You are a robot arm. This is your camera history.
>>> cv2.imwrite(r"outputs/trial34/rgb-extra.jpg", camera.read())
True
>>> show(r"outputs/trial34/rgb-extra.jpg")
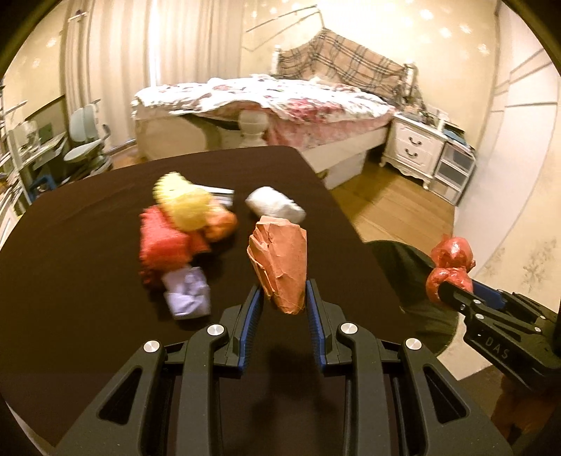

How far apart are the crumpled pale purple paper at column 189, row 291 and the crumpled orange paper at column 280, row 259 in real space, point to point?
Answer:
About 9.6 cm, straight-line.
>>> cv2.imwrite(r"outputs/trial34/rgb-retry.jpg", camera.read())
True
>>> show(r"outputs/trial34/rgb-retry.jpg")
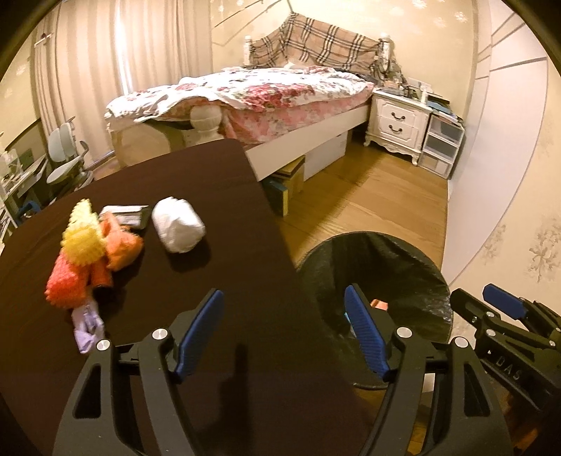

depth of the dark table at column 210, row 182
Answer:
The camera is 26.1 cm from the dark table at column 210, row 182.
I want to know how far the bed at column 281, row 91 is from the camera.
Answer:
I'd say 68.5 cm.
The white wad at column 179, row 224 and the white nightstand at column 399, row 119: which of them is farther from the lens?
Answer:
The white nightstand, I'd say.
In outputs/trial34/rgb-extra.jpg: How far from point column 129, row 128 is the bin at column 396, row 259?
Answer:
About 289.1 cm apart.
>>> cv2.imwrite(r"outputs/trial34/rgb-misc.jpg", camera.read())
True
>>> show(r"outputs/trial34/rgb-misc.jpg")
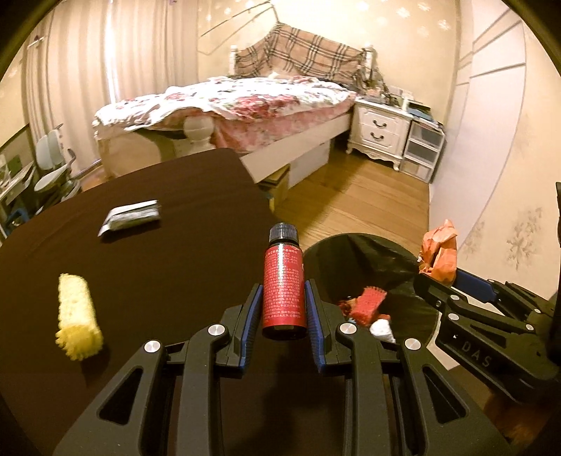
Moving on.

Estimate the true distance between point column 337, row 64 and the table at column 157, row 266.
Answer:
About 230.7 cm.
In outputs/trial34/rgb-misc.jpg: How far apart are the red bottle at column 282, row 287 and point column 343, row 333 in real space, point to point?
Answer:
They're about 4.1 cm apart.
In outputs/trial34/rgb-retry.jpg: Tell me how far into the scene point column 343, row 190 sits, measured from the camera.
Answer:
That's 123.1 cm.
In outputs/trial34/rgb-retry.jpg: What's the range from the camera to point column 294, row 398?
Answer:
I'd estimate 10.2 cm.
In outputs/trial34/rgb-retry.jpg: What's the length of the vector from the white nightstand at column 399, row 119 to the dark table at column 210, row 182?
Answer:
It comes to 176.3 cm.
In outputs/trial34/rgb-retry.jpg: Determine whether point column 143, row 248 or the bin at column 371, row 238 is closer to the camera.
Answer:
That's point column 143, row 248.
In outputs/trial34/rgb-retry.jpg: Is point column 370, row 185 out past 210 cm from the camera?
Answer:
No.
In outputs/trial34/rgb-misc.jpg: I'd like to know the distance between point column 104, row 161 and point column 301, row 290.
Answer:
My estimate is 224.7 cm.
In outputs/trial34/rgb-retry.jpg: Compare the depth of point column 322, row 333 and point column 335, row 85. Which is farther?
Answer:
Looks like point column 335, row 85.
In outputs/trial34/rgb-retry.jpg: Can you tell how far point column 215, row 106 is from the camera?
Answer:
It's roughly 48.9 cm from the lens.
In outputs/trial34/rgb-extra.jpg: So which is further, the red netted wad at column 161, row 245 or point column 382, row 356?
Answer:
That would be the red netted wad at column 161, row 245.
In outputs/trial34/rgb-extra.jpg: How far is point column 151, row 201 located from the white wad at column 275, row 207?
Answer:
That's roughly 19.5 cm.
